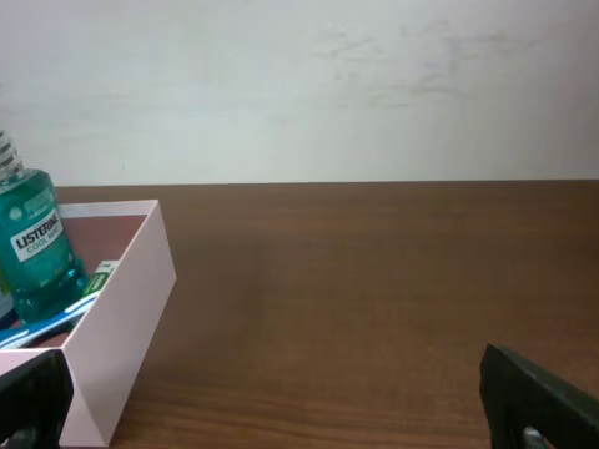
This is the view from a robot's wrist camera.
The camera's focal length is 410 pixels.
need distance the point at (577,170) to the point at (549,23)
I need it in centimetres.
20.9 centimetres or so.
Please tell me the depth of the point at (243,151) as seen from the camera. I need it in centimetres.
Maybe 62.2 centimetres.
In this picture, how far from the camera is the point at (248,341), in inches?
The depth is 13.4 inches.
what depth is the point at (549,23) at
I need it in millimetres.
It's 513 millimetres away.
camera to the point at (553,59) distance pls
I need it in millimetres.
532 millimetres.
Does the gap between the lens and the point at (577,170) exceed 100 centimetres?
no
